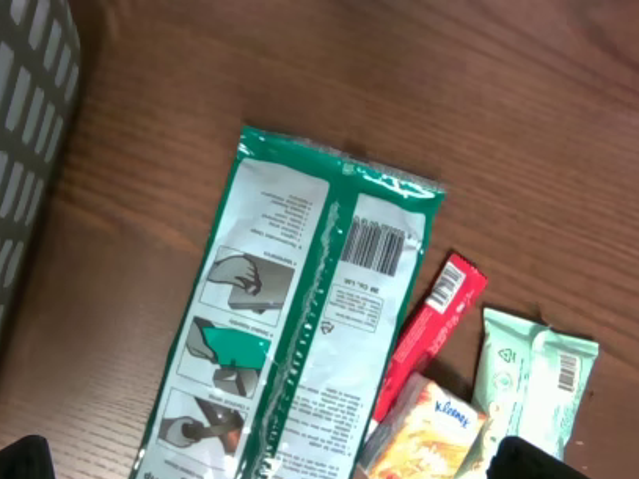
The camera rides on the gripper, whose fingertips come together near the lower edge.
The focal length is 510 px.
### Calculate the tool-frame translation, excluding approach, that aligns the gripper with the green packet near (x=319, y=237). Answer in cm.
The gripper should go 3.2cm right and 4.5cm down.

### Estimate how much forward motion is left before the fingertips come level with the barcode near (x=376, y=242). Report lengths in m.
Around 0.236m to go.

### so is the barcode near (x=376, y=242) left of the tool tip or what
no

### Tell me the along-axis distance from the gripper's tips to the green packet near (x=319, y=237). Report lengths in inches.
About 9.3in along the axis.

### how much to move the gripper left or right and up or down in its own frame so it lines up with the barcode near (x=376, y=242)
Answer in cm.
Move 6.9cm right and 4.9cm down.

